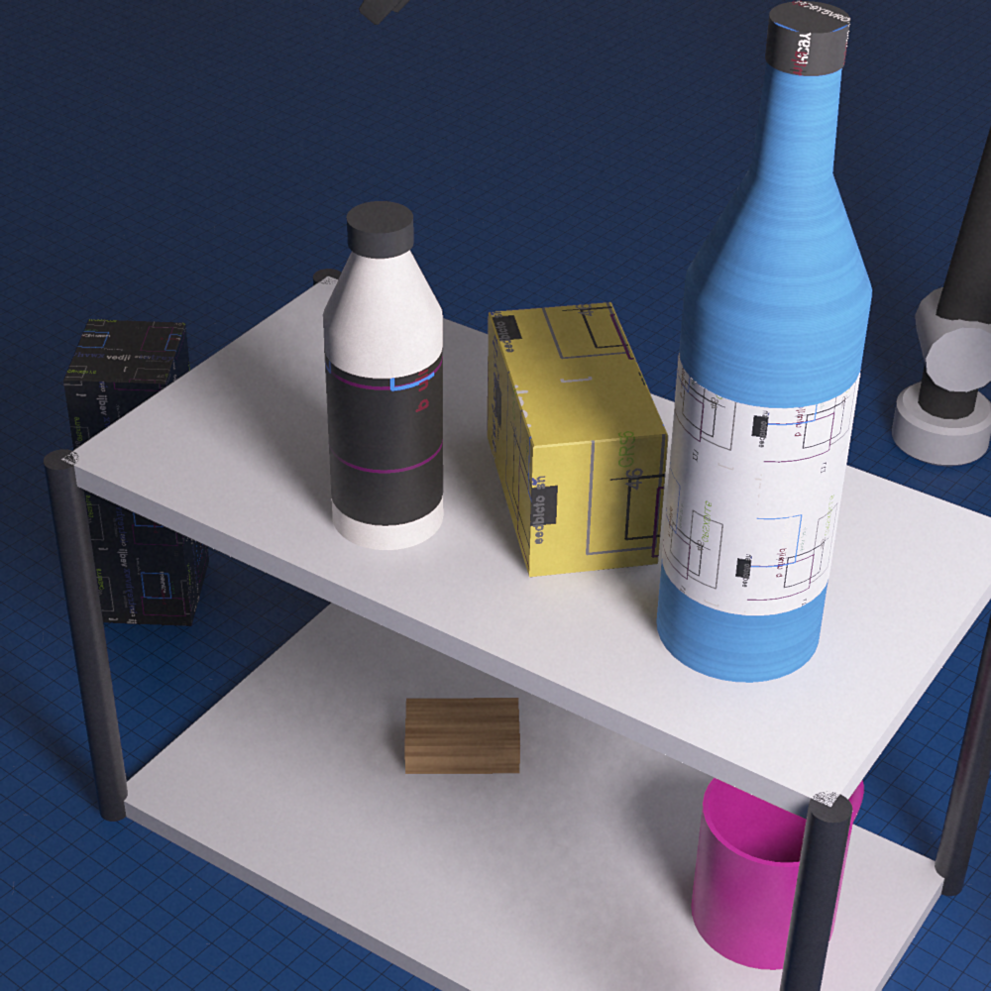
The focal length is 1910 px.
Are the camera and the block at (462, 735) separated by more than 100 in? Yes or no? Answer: No.
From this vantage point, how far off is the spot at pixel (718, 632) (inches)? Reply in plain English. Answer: About 33.4 in.
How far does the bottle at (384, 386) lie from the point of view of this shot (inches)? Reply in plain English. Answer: Roughly 34.6 in from the viewpoint.
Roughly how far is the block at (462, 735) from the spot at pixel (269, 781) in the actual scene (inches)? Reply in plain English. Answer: Looks like 4.7 in.
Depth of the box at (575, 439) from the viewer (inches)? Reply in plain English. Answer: I'd estimate 34.6 in.
